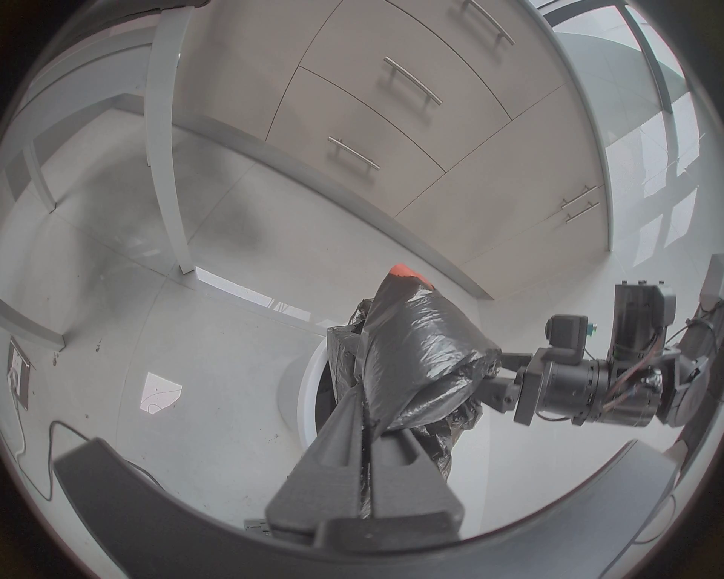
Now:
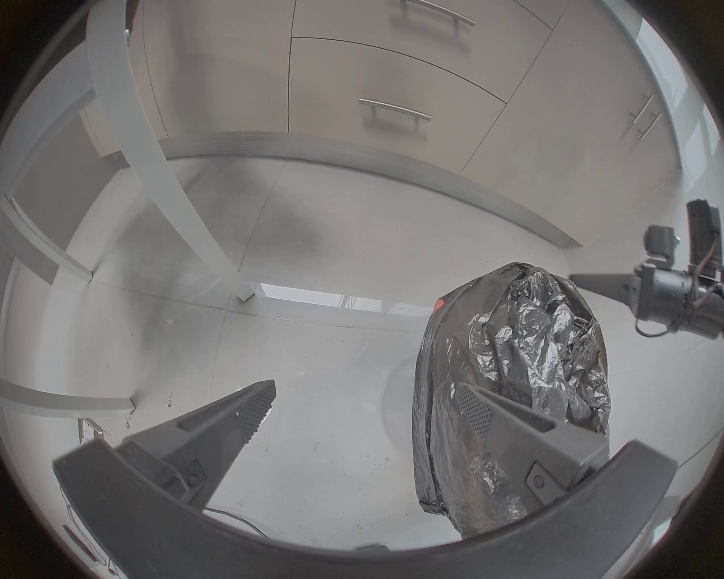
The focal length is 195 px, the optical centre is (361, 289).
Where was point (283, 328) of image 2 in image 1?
[210, 305]
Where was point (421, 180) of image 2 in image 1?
[363, 214]
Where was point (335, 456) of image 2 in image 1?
[232, 423]
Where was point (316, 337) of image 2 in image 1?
[236, 319]
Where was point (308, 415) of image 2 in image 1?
[215, 382]
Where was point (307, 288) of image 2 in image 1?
[239, 277]
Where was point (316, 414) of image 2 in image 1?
[222, 382]
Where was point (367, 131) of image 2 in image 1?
[328, 163]
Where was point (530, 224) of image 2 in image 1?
[449, 272]
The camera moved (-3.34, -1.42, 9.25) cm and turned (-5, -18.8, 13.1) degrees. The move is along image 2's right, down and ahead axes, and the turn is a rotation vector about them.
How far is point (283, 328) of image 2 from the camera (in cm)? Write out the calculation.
Match in image 1: (210, 305)
Lens distortion: too large to triangulate
Estimated depth ≈ 31.9 cm
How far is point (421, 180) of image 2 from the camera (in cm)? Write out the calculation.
Match in image 1: (363, 214)
Lens distortion: too large to triangulate
Estimated depth ≈ 55.3 cm
